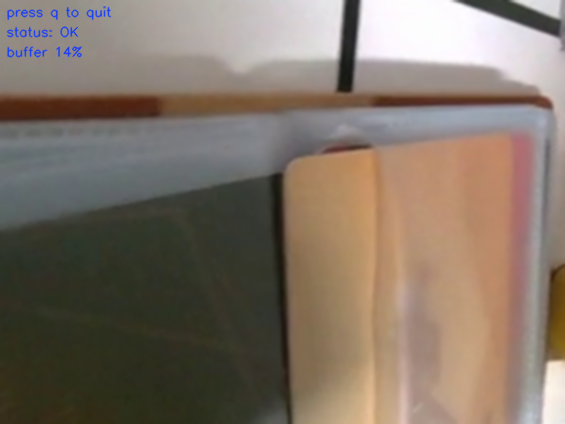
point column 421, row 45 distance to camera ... 13.1 cm
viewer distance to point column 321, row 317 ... 10.4 cm
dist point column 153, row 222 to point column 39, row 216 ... 1.3 cm
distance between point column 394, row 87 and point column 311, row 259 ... 4.0 cm
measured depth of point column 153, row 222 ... 8.8 cm
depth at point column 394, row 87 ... 12.7 cm
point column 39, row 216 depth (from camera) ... 8.0 cm
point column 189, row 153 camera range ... 9.0 cm
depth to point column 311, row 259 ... 10.2 cm
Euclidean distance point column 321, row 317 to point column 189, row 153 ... 2.9 cm
